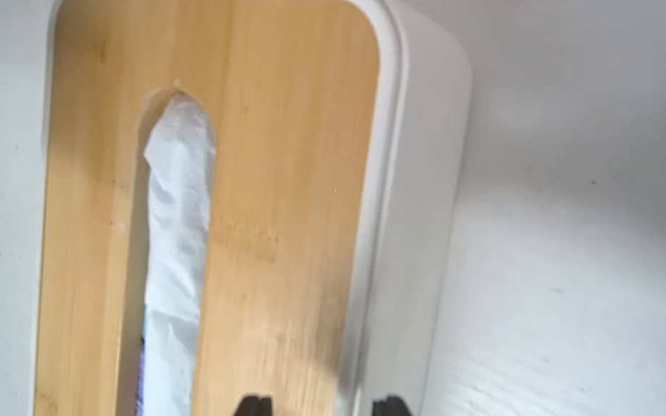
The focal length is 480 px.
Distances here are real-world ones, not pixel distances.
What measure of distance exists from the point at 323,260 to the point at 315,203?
0.039ft

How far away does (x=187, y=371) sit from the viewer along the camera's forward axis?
0.135 metres

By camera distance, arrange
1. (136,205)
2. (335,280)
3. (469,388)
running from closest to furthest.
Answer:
(335,280)
(136,205)
(469,388)

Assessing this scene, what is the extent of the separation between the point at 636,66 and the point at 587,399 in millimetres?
87

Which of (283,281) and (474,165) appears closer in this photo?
(283,281)

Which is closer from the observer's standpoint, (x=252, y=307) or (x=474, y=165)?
(x=252, y=307)

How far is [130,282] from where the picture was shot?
0.460ft

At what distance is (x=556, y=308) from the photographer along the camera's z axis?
0.147 m

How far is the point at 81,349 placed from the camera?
0.153 meters

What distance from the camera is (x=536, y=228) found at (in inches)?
5.78

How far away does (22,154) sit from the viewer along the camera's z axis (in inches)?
10.68

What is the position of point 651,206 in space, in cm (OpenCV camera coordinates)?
(8.3, -0.1, 13.3)

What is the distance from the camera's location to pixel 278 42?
0.108 metres

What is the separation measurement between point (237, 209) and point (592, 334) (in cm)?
10.4

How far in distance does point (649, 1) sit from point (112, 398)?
181mm

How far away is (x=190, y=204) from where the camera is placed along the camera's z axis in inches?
5.02

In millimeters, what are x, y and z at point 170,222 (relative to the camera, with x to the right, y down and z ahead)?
(-45, 3, 132)

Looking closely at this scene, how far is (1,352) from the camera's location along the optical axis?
12.03 inches

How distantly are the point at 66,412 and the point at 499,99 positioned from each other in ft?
0.538

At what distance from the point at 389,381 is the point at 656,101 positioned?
0.316 ft

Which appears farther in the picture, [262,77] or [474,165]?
[474,165]

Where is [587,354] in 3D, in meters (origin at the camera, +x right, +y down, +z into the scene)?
(0.071, 0.037, 0.145)

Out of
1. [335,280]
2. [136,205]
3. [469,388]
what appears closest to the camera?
[335,280]
